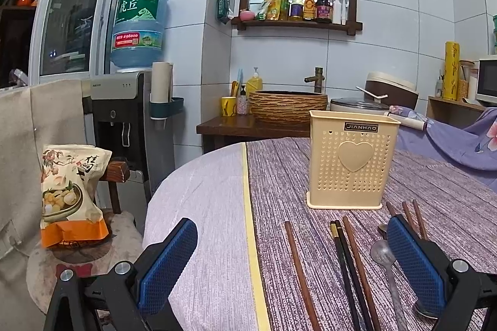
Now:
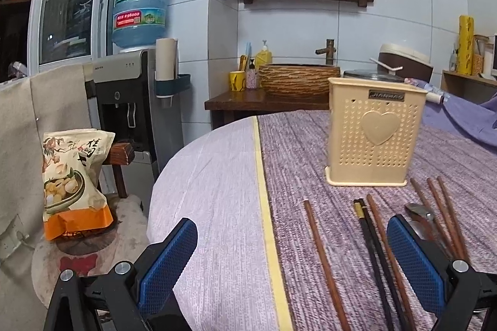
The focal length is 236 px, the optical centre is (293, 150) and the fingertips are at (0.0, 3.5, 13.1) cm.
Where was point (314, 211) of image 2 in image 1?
[293, 231]
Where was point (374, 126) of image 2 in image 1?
[349, 155]
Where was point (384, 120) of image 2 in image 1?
[358, 150]
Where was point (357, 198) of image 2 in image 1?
[333, 220]
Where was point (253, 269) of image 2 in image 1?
[237, 278]
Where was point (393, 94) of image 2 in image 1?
[367, 126]
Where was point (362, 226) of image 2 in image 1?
[337, 244]
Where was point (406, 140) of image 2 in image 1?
[380, 167]
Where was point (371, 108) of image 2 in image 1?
[347, 138]
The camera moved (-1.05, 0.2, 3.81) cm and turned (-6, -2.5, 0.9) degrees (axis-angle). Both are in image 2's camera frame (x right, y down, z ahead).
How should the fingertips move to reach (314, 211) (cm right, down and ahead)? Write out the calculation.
Same point in image 1: (293, 231)
Lens distortion: small
Without the rotation = (293, 231) rotated by (6, 2.5, -0.9) degrees = (304, 204)
Parallax in x = 304 - 314 = -10 px
Pixels from centre = 304 - 293 = 11 px
Depth = (focal length * move right - pixels from centre * move ahead) / parallax = (236 * (-1.05) - 11 * 3.81) / (-10) = (-247.8 - 41.91) / (-10) = -289.71 / (-10) = 29.0 cm
Right of the camera: about 2.6 cm
Down from the camera: about 7.7 cm
From the fingertips = (right, down, depth) - fingertips = (2.6, 7.7, 29.0) - (0.0, 3.5, 13.1) = (2.6, 4.2, 15.9) cm
If I closed now, would that point be between the fingertips? no
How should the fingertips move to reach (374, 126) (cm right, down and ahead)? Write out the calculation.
Same point in image 1: (349, 155)
Lens distortion: too large to triangulate
Estimated depth: about 31.4 cm
Right of the camera: about 11.3 cm
Down from the camera: about -3.3 cm
From the fingertips = (right, down, depth) - fingertips = (11.3, -3.3, 31.4) - (0.0, 3.5, 13.1) = (11.3, -6.8, 18.3) cm
If I closed now, would that point be between the fingertips? no
